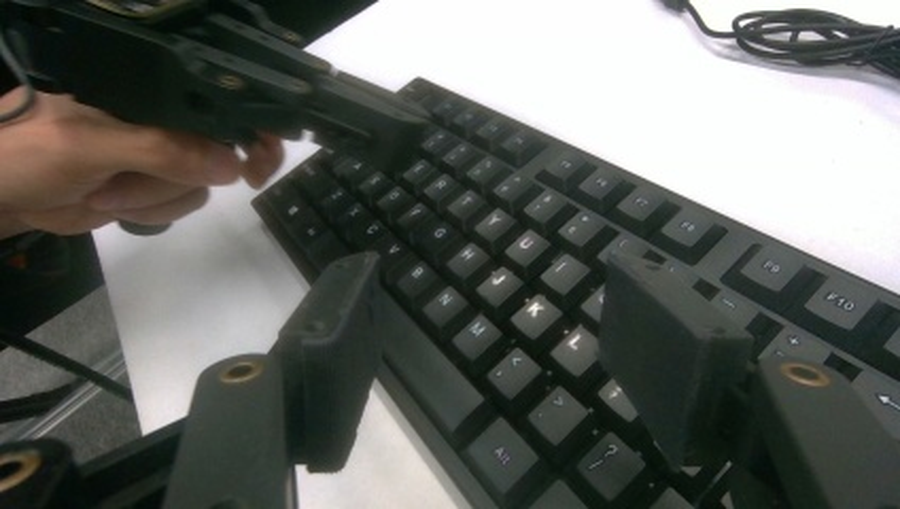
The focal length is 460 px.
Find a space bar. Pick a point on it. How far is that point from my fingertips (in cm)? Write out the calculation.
Where the fingertips would meet: at (485, 290), depth ≈ 11.2 cm
Space bar: at (451, 401), depth ≈ 14.8 cm
Ahead = object depth - fingertip depth = 14.8 - 11.2 = 3.6 cm
Right of the fingertips ≈ -0.8 cm
Down from the fingertips ≈ 3.9 cm
Total distance = √(ahead² + right² + down²) = √(3.6² + (-0.8)² + 3.9²) = 5.4 cm
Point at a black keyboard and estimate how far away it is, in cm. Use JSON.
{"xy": [495, 223], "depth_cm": 19.0}
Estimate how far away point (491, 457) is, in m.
0.133
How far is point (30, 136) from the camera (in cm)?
16.1
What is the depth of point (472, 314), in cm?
17.1
